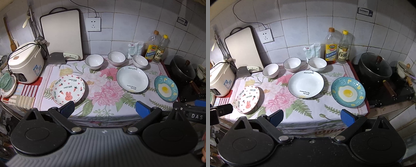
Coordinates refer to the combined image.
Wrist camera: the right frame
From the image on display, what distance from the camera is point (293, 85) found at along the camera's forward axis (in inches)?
21.60

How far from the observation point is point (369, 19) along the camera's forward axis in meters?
0.415

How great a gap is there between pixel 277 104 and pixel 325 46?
486 mm

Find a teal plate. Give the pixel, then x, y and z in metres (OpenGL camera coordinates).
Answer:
(348,92), at (0.207, -0.016, -0.514)

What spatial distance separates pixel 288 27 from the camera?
48.0cm

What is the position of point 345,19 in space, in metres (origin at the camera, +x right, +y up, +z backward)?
(0.204, 0.421, -0.443)

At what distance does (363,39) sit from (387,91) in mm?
433

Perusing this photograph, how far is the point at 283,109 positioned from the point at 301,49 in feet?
1.356

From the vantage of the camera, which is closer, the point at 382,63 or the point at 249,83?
the point at 382,63

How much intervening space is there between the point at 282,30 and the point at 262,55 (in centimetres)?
25.5

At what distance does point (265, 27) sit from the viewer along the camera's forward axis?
44.3 centimetres

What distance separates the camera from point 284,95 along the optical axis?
52.8 cm

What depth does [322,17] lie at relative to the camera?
0.437 metres

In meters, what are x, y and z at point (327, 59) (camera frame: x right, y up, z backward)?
(0.110, 0.205, -0.623)

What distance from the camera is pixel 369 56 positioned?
0.556 m

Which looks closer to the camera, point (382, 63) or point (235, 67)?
point (382, 63)

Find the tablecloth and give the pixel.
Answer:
(282,95)

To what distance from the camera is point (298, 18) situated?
17.24 inches

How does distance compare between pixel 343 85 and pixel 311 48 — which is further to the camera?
pixel 311 48
